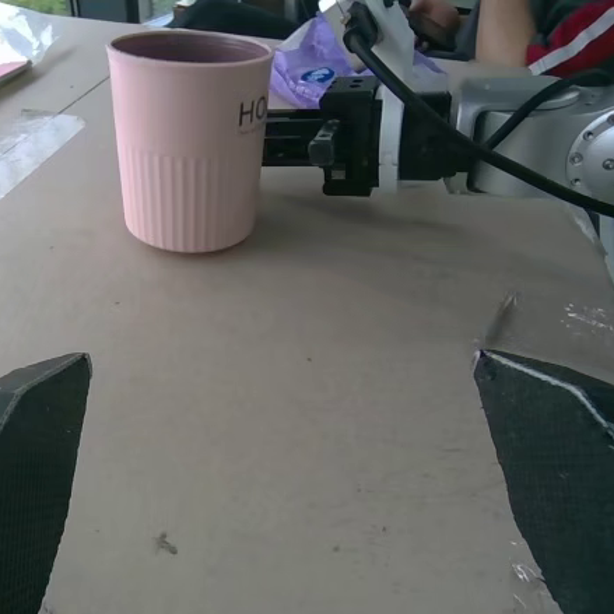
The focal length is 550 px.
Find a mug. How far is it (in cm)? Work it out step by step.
Pixel: (188, 140)
Endpoints: (115, 134), (261, 148)
Apparent size = sqrt((261 - 115)^2 + (148 - 134)^2) = 147 px
Real size: about 7.5 cm
Depth = focal length * real size / apparent size = 550 * 7.5 / 147 = 28.1 cm
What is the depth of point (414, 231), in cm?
33.6
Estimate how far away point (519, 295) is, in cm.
29.6
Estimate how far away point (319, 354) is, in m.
0.252
